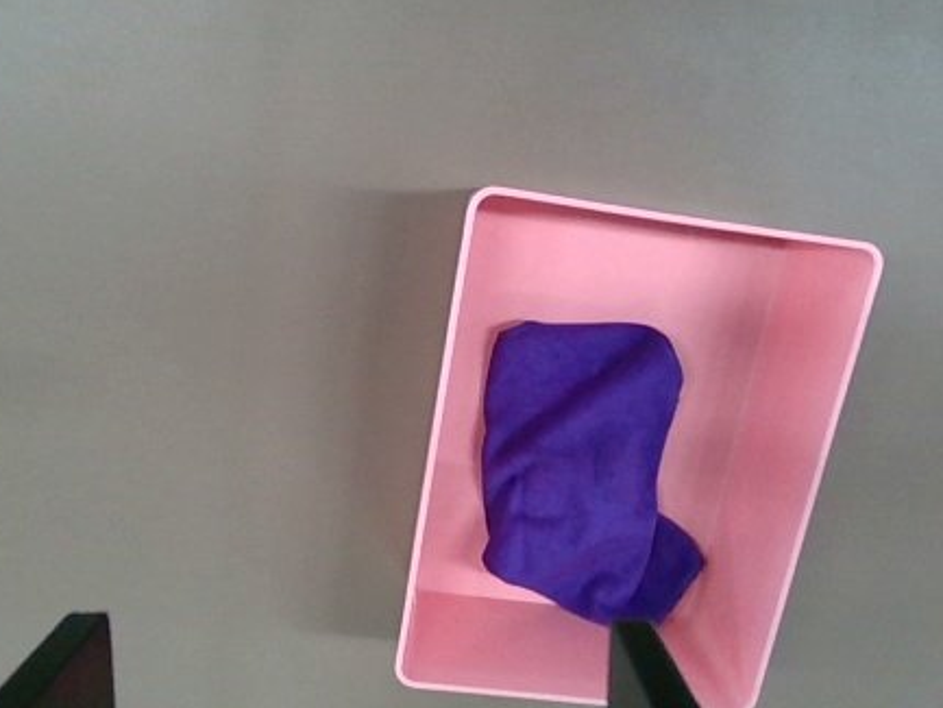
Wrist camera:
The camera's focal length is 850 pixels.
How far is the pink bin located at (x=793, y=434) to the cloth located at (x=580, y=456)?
Around 13.9 cm, point to point.
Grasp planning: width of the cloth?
12.4 cm
